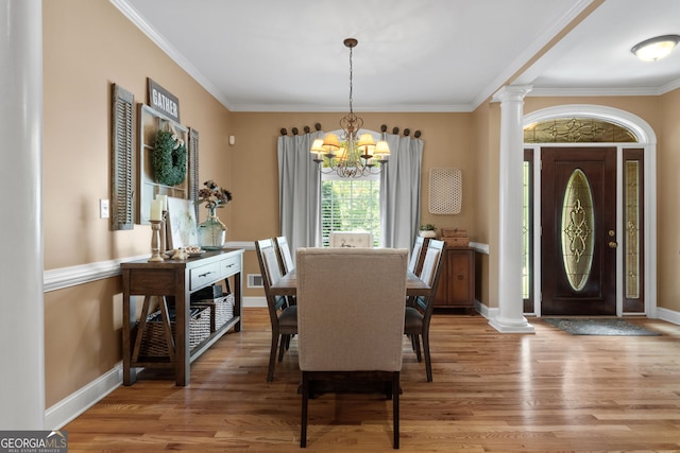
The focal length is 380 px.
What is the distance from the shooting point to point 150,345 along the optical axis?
267cm

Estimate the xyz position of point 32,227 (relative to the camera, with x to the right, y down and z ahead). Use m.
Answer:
(-1.08, 0.00, 1.34)

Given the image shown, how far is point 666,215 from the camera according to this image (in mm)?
4504

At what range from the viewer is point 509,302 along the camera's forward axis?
4.05m

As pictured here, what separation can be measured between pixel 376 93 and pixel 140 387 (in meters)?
3.84

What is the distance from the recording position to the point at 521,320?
403cm

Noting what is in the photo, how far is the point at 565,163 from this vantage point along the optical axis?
4672 millimetres

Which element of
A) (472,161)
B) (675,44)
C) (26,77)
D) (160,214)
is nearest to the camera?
(26,77)

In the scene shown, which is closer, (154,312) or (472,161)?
(154,312)

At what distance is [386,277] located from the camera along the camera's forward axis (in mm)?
1826

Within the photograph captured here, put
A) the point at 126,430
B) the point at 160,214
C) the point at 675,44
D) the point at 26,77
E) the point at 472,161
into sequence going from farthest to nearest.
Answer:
1. the point at 472,161
2. the point at 675,44
3. the point at 160,214
4. the point at 126,430
5. the point at 26,77

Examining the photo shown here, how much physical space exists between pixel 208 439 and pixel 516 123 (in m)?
3.94

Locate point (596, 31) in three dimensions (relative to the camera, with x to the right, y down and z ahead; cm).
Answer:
(196, -149, 291)

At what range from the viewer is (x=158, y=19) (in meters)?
2.94

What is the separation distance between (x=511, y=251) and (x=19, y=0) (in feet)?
13.5

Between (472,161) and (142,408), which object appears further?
(472,161)

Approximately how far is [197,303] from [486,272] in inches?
130

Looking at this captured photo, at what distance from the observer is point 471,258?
4.70 meters

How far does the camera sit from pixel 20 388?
4.38 feet

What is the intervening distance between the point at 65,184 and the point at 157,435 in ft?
4.88

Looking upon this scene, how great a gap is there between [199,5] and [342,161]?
1.64 meters

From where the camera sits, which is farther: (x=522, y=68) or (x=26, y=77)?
(x=522, y=68)

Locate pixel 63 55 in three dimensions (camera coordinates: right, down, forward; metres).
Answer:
(-1.56, -0.96, 2.15)
